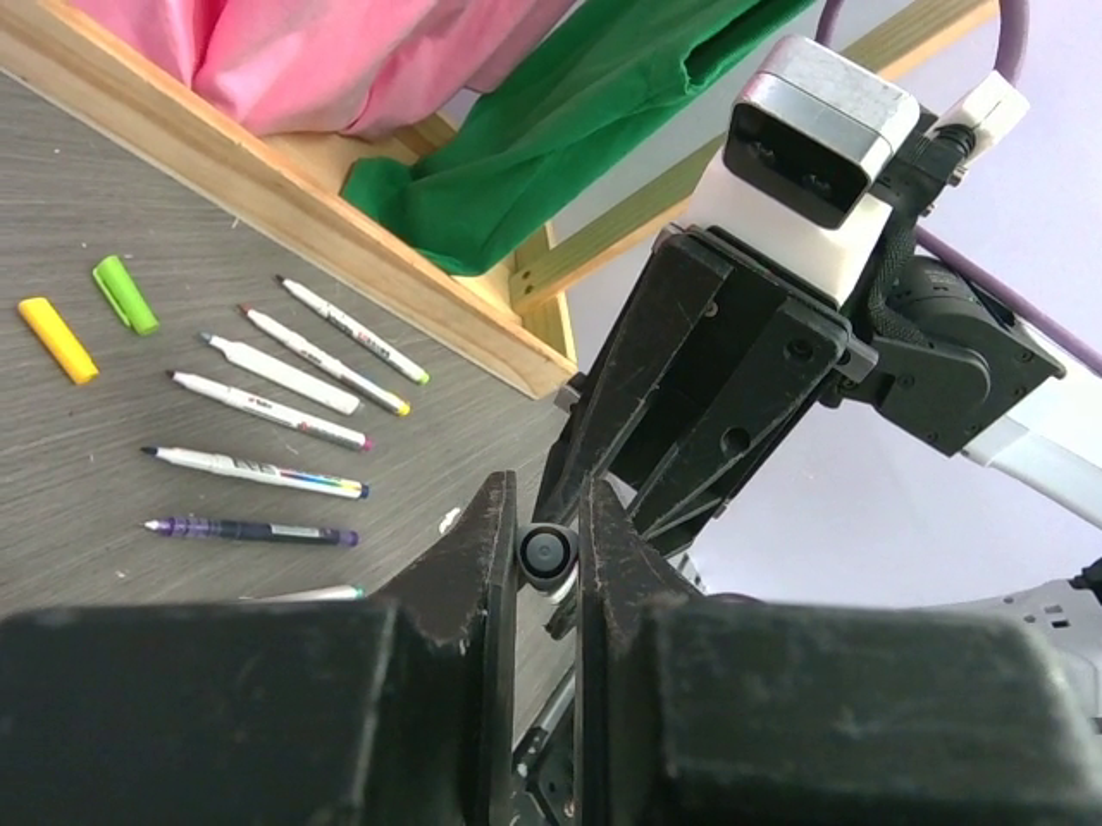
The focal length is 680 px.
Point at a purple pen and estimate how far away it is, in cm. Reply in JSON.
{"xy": [190, 529], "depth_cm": 32.2}
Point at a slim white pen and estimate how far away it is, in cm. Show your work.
Location: (238, 353)
Edges: (200, 335), (355, 409)
Span in the image = sqrt((355 - 200)**2 + (409 - 335)**2) = 172 px
Real span ~ 10.4 cm
Distance from the camera = focal length * real span / span in the image = 680 * 10.4 / 172 = 41.1 cm
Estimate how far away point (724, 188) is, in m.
0.212
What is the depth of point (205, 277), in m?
0.402
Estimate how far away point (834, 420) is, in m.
0.702
